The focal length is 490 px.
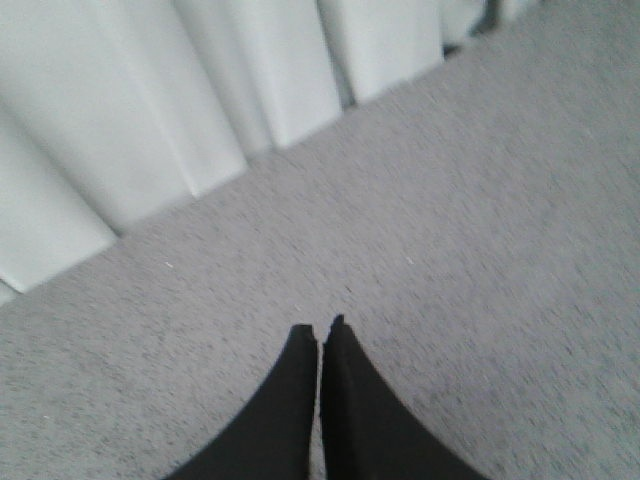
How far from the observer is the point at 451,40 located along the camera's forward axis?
26.15 inches

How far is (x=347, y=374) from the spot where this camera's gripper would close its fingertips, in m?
0.029

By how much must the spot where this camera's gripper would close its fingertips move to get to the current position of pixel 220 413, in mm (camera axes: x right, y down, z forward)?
(-81, 123, 285)

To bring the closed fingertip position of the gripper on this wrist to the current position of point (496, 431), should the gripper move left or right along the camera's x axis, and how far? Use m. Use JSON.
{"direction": "right", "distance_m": 0.132}

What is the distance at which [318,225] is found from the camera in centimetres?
49.8

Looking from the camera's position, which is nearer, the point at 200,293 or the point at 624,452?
the point at 624,452

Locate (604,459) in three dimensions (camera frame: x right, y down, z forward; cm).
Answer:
(20.3, 17.1, 35.5)

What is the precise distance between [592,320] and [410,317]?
149 millimetres

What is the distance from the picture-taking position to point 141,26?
36.1 centimetres

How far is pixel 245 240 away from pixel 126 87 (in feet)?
0.583

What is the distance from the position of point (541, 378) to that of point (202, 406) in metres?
0.272

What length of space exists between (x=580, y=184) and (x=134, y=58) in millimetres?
426

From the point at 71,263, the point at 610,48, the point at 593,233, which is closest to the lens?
the point at 593,233

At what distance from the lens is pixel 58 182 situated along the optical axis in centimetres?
44.1

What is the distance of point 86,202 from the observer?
482mm

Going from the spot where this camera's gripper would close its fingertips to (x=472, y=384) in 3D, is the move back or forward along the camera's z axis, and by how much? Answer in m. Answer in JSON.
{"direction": "forward", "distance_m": 0.277}

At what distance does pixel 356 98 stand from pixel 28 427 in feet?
1.518

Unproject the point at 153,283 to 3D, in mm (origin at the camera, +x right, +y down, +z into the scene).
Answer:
(-161, 61, 477)

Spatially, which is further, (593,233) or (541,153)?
(541,153)

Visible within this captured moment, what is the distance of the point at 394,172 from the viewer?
528 millimetres

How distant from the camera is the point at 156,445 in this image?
0.391 m

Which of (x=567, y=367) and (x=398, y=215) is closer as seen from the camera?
(x=567, y=367)

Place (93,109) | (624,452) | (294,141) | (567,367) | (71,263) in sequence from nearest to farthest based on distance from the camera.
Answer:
1. (624,452)
2. (567,367)
3. (93,109)
4. (71,263)
5. (294,141)

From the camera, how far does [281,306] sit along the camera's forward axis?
0.450m

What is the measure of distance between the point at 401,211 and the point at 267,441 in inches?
17.33

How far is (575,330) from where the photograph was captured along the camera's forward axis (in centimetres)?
41.1

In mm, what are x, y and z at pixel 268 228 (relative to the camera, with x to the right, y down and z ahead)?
(-53, 9, 501)
